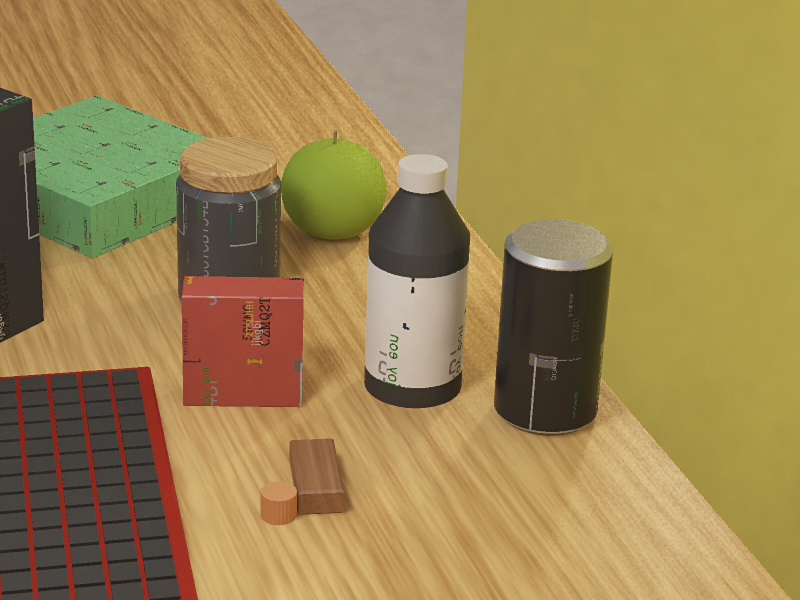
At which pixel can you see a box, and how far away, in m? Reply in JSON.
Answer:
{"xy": [242, 341], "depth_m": 1.216}

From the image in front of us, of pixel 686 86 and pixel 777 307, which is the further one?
pixel 686 86

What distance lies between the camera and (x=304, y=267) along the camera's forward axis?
1.415 m

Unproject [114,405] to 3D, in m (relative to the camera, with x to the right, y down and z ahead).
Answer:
(-0.176, 0.065, 1.207)

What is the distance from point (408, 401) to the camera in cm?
124.2

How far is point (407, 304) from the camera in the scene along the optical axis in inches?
47.65

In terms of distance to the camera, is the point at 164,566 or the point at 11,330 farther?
the point at 11,330

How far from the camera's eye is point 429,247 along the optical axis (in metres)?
1.195

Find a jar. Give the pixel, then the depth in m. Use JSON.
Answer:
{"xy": [228, 210], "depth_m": 1.295}

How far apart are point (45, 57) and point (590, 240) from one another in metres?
0.748

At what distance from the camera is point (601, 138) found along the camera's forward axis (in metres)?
1.934

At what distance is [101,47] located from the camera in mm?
1797

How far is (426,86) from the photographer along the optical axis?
3597 millimetres

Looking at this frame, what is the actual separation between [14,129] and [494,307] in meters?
0.354

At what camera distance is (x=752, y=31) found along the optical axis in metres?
1.623

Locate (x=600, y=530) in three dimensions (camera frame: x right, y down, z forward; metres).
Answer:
(0.116, 0.133, 1.130)

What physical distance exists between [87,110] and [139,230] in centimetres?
15.6

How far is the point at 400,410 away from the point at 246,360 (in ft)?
0.339

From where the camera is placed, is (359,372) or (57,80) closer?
(359,372)
